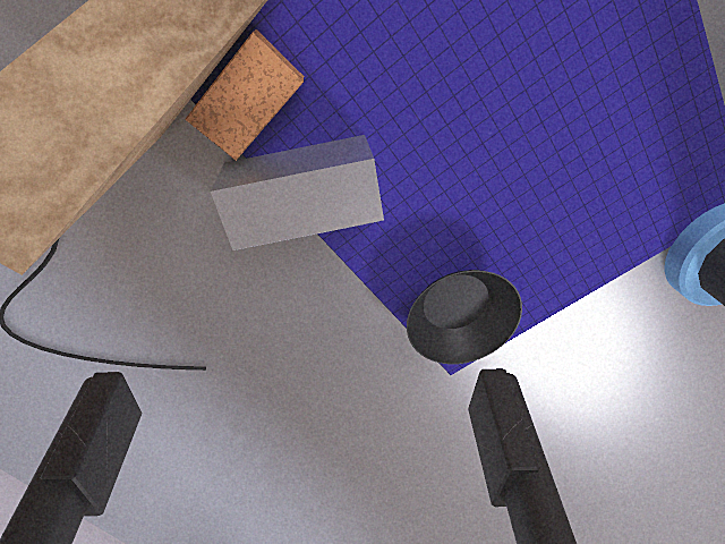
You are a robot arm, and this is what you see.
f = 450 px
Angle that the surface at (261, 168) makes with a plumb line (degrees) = 0 deg
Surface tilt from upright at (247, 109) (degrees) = 90 deg
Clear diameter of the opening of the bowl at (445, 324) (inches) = 3.5 inches
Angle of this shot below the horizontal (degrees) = 58 deg
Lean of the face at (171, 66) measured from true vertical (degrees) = 38 deg
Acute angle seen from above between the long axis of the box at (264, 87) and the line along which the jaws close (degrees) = 46 deg
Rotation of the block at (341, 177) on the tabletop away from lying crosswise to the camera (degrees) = 10 deg
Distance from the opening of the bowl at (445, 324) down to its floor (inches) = 0.9 inches
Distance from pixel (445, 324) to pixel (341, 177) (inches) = 6.9 inches
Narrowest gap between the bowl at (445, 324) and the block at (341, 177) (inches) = 2.9 inches
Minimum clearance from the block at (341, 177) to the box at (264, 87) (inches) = 0.2 inches
